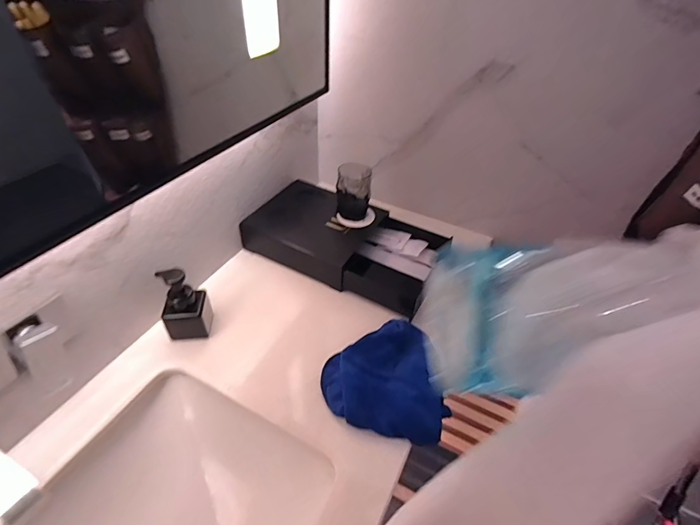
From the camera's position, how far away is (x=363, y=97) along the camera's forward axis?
2.932 ft

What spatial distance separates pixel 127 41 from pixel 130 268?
0.815 metres

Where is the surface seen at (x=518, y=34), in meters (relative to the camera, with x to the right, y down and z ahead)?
(0.302, -0.407, 0.680)

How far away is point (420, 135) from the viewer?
0.897 m

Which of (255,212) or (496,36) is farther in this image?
(255,212)

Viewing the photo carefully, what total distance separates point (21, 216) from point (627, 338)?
1.857m

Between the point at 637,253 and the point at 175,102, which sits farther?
the point at 175,102

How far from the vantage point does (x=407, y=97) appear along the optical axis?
858 millimetres

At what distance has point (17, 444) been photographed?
524 millimetres

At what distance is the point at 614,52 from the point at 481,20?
8.99 inches

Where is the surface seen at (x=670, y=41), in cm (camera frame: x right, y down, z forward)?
(49.0, -33.7, 58.0)

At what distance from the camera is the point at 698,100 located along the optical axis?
60.8cm

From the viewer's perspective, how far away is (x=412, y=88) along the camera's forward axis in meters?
0.840

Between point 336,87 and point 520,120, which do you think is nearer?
point 520,120

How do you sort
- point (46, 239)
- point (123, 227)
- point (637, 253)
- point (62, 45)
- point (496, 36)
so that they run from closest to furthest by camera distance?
point (637, 253) < point (123, 227) < point (496, 36) < point (62, 45) < point (46, 239)

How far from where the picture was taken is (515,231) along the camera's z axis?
3.024ft

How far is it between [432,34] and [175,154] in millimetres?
939

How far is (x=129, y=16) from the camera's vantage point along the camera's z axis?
1.023 meters

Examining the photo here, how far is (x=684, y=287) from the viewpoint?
150 millimetres

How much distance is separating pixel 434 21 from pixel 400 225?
413 millimetres

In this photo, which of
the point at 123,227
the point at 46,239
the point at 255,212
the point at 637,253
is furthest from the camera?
the point at 46,239

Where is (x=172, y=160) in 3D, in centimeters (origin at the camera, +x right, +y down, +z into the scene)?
(-61.0, -35.1, 130.5)

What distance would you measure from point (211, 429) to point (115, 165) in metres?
1.115
